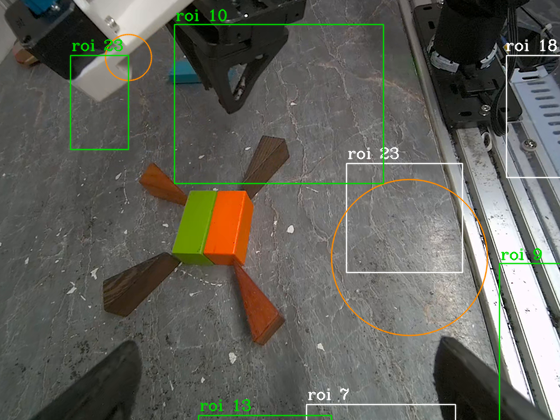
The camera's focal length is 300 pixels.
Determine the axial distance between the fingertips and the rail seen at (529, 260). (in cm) 13.2
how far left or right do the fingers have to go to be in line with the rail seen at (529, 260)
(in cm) 20.1 to the right
